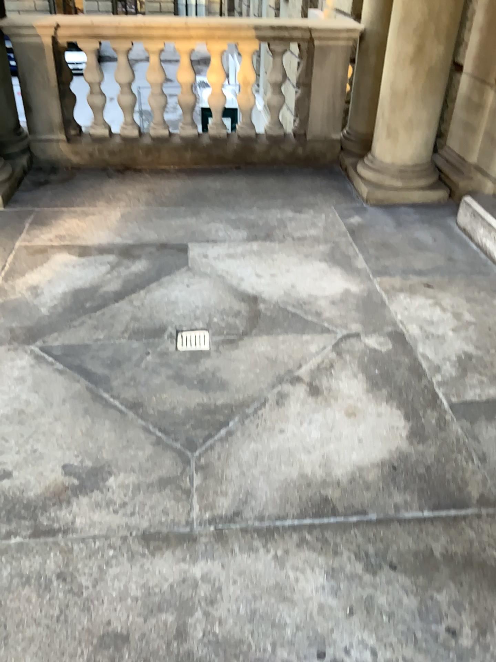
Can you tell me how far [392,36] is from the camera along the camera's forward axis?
340 cm

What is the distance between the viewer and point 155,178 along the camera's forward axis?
419 centimetres

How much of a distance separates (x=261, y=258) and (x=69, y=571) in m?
2.00

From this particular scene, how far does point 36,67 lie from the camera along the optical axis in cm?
388

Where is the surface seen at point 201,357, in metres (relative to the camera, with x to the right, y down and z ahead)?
(-0.20, 0.14, 2.38)

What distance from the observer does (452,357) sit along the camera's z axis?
240 centimetres

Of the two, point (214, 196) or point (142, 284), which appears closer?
point (142, 284)

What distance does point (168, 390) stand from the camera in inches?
86.3

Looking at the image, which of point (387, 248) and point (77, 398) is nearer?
point (77, 398)

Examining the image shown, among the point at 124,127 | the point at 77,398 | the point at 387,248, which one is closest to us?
the point at 77,398

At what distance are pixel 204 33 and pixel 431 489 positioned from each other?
11.4ft

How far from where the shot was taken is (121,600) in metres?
1.47

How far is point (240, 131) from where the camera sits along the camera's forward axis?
4.32m

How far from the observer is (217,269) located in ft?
9.90

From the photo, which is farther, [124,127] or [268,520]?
[124,127]

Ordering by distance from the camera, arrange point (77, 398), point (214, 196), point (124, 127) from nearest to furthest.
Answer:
point (77, 398) < point (214, 196) < point (124, 127)

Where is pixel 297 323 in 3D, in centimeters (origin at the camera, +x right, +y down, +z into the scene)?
(24, 0, 260)

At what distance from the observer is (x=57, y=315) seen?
8.54ft

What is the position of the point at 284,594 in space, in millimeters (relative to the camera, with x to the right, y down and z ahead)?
(101, 737, 1497)

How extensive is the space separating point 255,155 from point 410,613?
363 centimetres

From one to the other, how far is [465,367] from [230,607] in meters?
1.43

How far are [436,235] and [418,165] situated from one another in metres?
0.61

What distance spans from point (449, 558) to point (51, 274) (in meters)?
2.31
